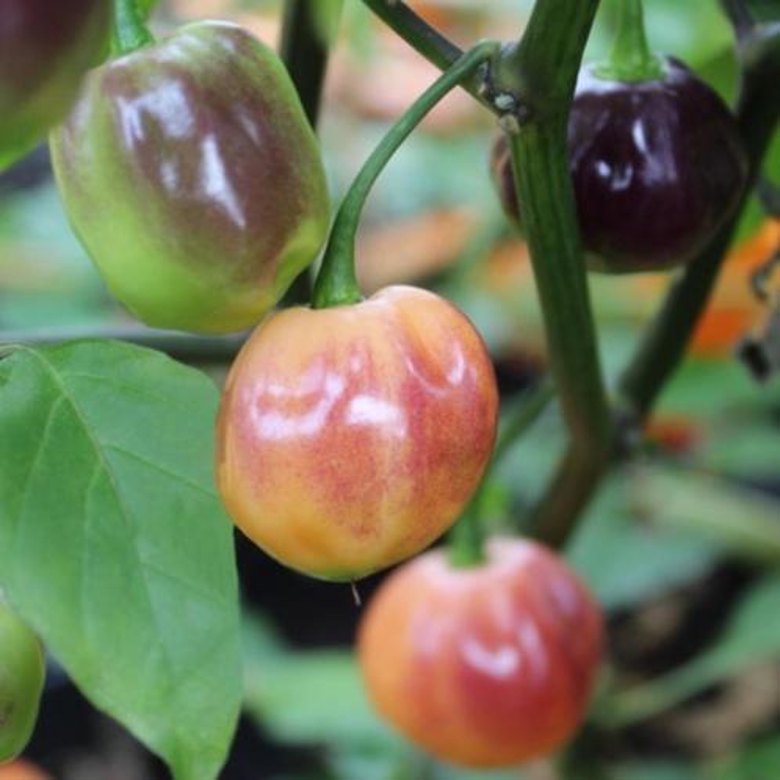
To grasp the green pepper at pixel (195,179), the gripper must open about 2 cm.
The camera sees the green pepper at pixel (195,179) at a depth of 22 cm.
